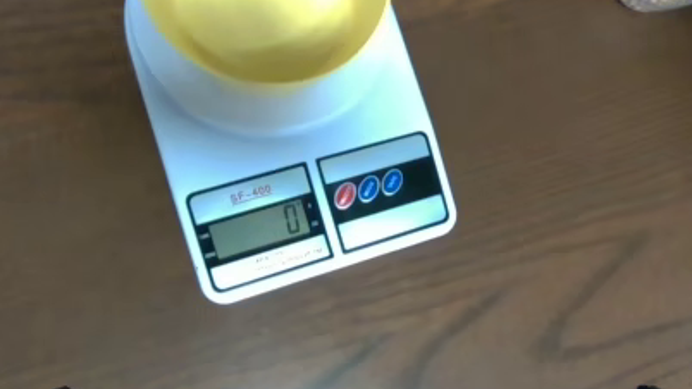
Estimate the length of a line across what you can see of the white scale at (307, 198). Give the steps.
True size: about 15.1 cm
Edges: (160, 149), (414, 73)
Size in pixels = sqrt((414 - 160)^2 + (149 - 73)^2) = 265 px
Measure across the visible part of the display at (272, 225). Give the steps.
True size: about 5.1 cm
Edges: (214, 243), (305, 216)
Size in pixels = sqrt((305 - 214)^2 + (243 - 216)^2) = 95 px
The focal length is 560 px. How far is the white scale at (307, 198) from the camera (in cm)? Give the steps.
Distance from the camera = focal length * true size / size in pixels = 560 * 15.1 / 265 = 31.9 cm
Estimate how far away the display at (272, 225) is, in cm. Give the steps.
Distance from the camera = focal length * true size / size in pixels = 560 * 5.1 / 95 = 30.1 cm
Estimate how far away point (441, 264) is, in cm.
34.4
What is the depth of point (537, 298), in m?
0.354
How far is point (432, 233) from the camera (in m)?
0.330
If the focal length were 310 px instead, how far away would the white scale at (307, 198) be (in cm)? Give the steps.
Distance from the camera = focal length * true size / size in pixels = 310 * 15.1 / 265 = 17.7 cm
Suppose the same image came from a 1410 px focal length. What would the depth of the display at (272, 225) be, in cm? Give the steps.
Distance from the camera = focal length * true size / size in pixels = 1410 * 5.1 / 95 = 75.7 cm
